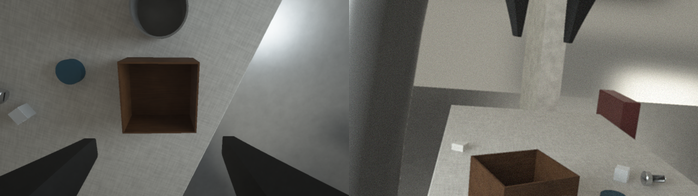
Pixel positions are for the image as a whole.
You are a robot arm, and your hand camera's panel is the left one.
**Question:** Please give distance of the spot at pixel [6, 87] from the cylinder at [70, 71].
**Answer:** about 14.7 cm

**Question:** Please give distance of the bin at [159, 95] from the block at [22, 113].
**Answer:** about 26.8 cm

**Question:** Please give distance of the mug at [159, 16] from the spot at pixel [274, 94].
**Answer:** about 94.7 cm

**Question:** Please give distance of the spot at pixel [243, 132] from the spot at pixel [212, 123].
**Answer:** about 80.2 cm

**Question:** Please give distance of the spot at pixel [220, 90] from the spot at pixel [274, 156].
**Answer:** about 102.9 cm

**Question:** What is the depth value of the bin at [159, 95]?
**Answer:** about 40.4 cm

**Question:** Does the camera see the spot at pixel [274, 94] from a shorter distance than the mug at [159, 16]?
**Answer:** nope

